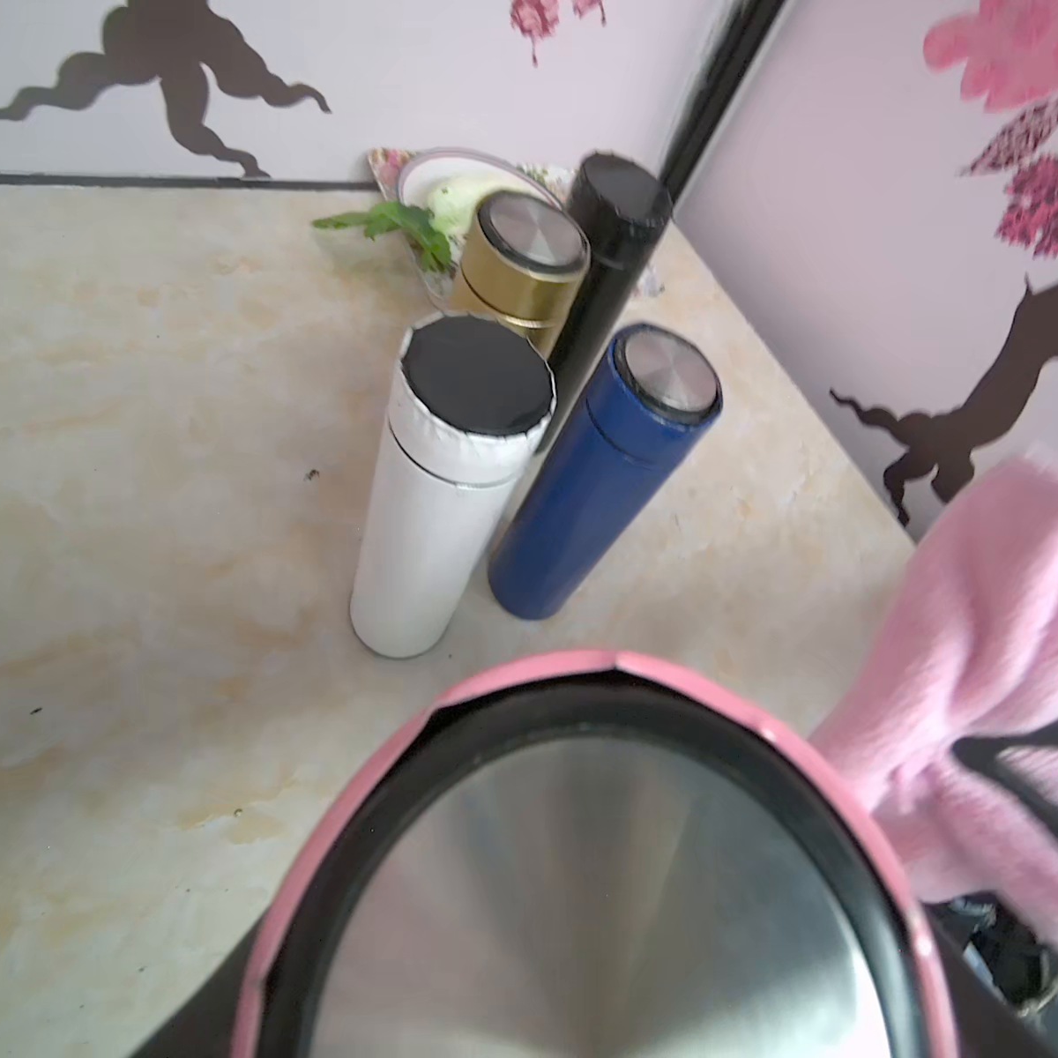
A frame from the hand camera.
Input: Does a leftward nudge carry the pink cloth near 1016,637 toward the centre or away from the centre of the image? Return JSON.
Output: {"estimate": "toward the centre"}
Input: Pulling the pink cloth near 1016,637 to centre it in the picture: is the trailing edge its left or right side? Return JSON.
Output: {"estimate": "right"}
